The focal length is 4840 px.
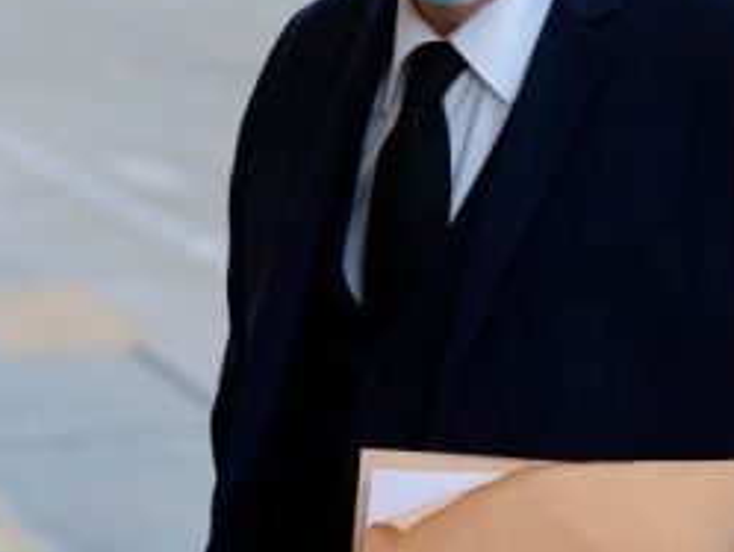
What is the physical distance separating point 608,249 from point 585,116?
10 centimetres

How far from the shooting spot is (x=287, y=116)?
12.6 ft

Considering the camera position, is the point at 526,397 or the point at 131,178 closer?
the point at 526,397

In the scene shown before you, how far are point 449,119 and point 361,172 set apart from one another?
11 centimetres

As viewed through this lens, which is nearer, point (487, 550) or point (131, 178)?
point (487, 550)

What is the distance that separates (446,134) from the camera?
144 inches

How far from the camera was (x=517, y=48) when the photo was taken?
12.0 ft

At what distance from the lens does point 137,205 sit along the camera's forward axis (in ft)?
60.2

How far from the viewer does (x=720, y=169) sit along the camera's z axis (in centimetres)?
354

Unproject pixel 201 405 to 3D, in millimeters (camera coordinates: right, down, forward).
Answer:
(-428, 336, 12599)

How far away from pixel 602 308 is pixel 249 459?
34cm

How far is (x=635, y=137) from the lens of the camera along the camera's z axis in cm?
356

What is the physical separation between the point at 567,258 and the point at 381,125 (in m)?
0.27

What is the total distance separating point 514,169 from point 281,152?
1.11 feet

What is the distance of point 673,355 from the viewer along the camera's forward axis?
139 inches

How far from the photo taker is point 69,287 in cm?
1545

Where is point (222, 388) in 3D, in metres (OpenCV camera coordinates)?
(-0.12, 0.09, 3.89)

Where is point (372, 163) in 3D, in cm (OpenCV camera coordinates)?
(0, -9, 373)

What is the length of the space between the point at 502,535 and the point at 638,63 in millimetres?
371

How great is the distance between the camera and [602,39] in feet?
11.8
